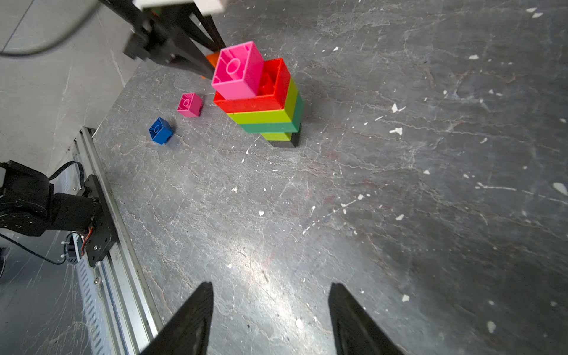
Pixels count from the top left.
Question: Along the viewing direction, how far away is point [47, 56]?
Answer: Its depth is about 46.4 cm.

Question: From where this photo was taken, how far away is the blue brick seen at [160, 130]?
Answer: The camera is 35.2 cm from the blue brick seen at [160, 130].

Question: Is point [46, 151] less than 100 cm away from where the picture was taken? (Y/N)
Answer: Y

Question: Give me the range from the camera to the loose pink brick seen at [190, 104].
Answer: The depth is 33.8 cm.

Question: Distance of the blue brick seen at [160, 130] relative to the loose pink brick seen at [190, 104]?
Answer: It's about 7.1 cm.

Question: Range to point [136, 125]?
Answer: It's roughly 44.0 cm from the lens.

